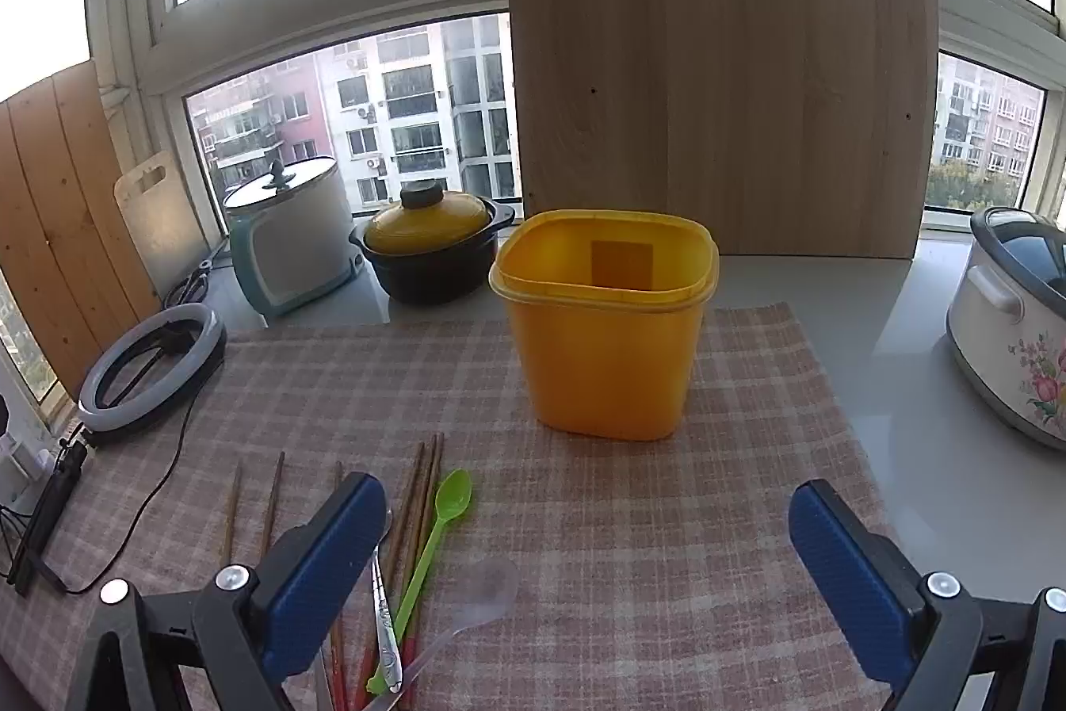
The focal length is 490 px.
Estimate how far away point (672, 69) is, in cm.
48.4
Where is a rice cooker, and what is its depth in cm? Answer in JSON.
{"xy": [291, 218], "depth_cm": 48.8}
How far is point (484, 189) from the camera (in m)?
0.70
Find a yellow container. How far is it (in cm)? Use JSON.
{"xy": [603, 293], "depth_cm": 27.7}
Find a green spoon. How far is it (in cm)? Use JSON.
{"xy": [453, 494], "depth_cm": 32.5}
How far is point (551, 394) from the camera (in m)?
0.35
